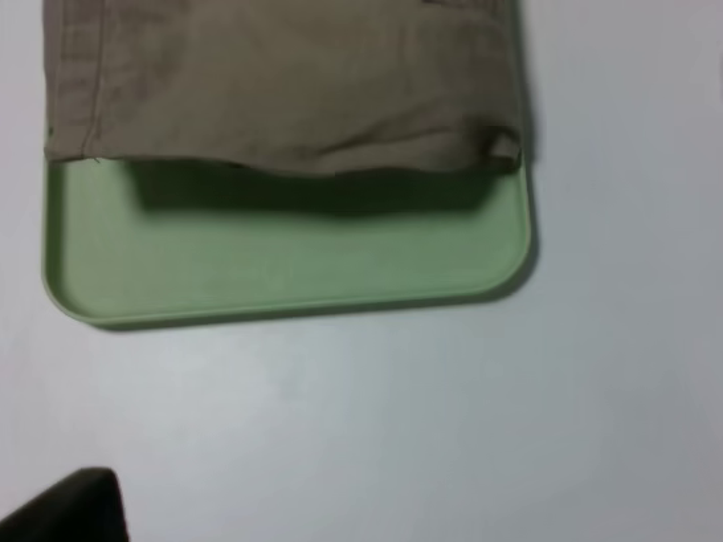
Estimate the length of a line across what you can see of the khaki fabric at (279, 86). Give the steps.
True span ≈ 23.3 cm
Edge pixels: (48, 86), (517, 86)
Span in pixels = 517 − 48 = 469 px
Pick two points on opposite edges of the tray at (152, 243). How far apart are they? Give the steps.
True span ≈ 25.9 cm
Edge pixels: (45, 243), (528, 251)
Span in pixels = √((528 − 45)² + (251 − 243)²) = 483 px
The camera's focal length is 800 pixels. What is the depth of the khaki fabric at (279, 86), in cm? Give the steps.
Distance from the camera = focal length × true span / span in pixels = 800 × 23.3 / 469 = 39.7 cm
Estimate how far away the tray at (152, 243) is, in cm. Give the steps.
Distance from the camera = focal length × true span / span in pixels = 800 × 25.9 / 483 = 42.9 cm
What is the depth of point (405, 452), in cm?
41.1
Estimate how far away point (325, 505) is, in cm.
40.8
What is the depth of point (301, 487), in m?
0.411
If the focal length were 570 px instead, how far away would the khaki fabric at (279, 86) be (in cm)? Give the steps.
Distance from the camera = focal length × true span / span in pixels = 570 × 23.3 / 469 = 28.3 cm
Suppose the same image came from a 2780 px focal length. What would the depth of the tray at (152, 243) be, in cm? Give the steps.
Distance from the camera = focal length × true span / span in pixels = 2780 × 25.9 / 483 = 149.1 cm
